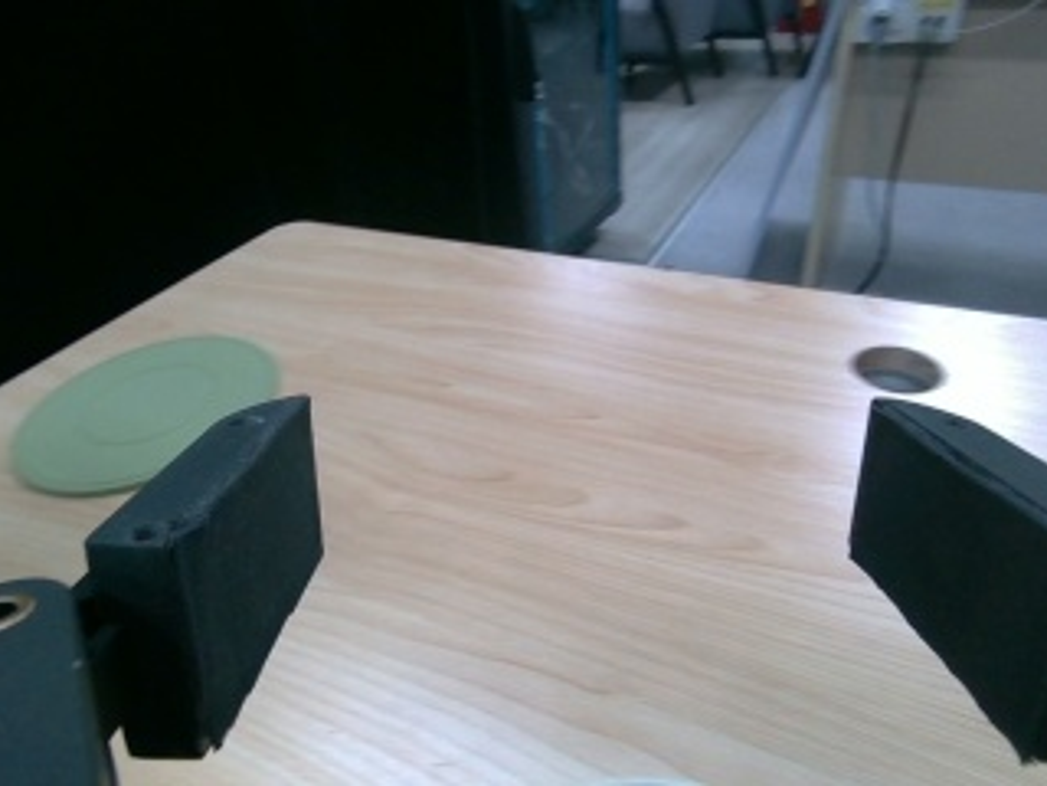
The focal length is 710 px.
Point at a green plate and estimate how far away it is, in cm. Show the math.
Location: (119, 420)
Edge pixels: (28, 484), (240, 342)
Size in the image = sqrt((240 - 28)**2 + (484 - 342)**2) = 255 px
Physical size ~ 15.3 cm
Depth = focal length * physical size / size in the image = 710 * 15.3 / 255 = 42.6 cm
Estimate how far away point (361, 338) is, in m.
0.49
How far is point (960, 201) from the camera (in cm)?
205.2
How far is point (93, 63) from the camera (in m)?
1.10
